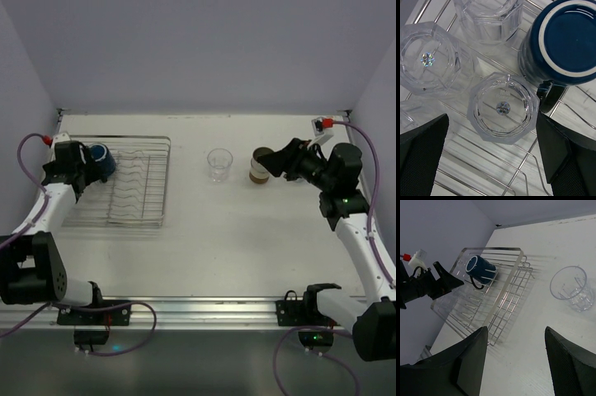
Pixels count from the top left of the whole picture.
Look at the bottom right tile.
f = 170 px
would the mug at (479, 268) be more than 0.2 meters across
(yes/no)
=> No.
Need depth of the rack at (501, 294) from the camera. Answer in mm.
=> 458 millimeters.
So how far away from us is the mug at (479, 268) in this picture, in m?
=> 0.607 meters.
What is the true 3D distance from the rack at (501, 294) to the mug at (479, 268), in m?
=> 0.203 meters.
